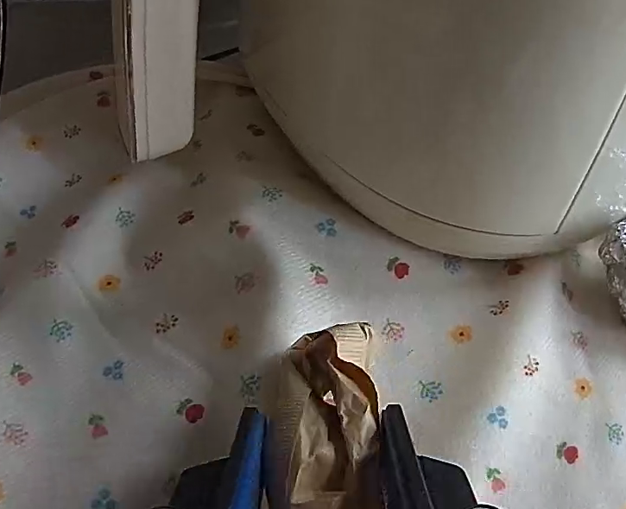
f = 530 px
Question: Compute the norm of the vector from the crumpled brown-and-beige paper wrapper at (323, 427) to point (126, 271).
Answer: 95mm

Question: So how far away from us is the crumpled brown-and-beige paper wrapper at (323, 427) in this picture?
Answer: 115mm

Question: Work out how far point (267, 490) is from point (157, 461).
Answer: 44mm

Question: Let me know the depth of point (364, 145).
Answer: 169mm

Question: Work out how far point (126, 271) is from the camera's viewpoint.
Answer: 174mm

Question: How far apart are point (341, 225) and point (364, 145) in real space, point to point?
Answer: 32mm

